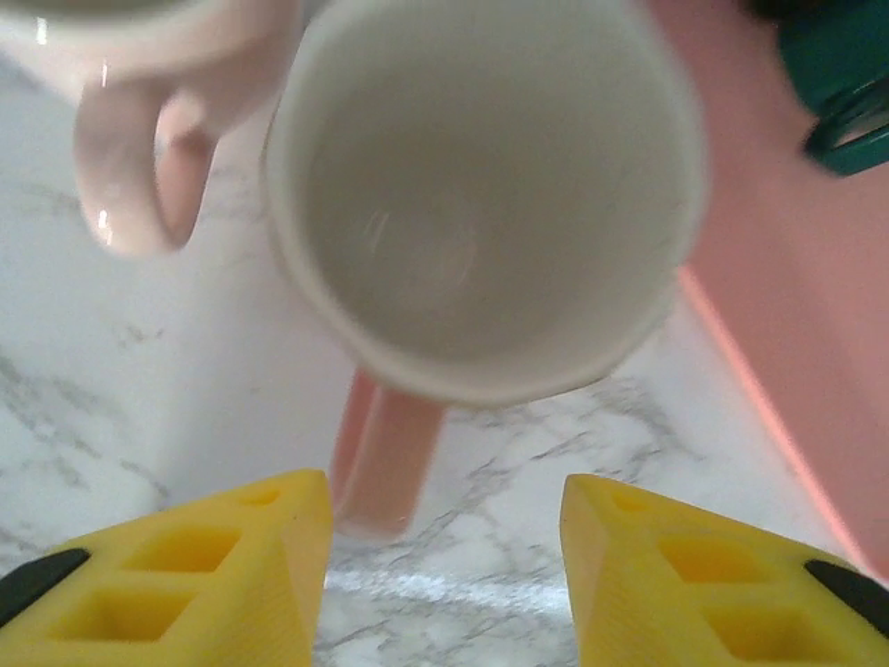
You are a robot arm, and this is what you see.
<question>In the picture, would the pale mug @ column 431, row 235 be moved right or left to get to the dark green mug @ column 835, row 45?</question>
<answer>Right.</answer>
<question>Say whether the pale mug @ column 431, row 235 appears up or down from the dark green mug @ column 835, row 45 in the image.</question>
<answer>Down.</answer>
